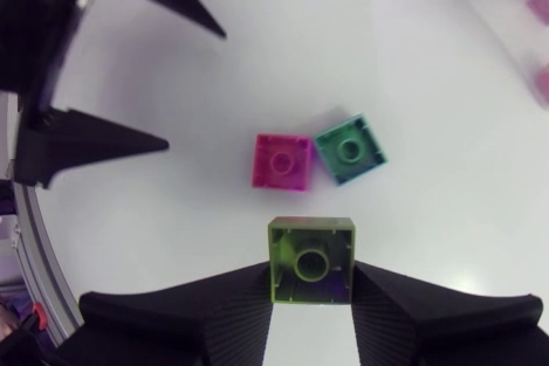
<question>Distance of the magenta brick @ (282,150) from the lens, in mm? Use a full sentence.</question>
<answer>The camera sees the magenta brick @ (282,150) at a depth of 151 millimeters.</answer>
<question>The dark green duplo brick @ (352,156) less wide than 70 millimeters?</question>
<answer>yep</answer>
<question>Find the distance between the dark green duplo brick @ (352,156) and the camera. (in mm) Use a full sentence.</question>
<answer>The dark green duplo brick @ (352,156) lies at roughly 146 millimeters from the camera.</answer>
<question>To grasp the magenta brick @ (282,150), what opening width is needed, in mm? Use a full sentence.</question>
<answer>To fit around the magenta brick @ (282,150), the fingers should spread 33 millimeters.</answer>
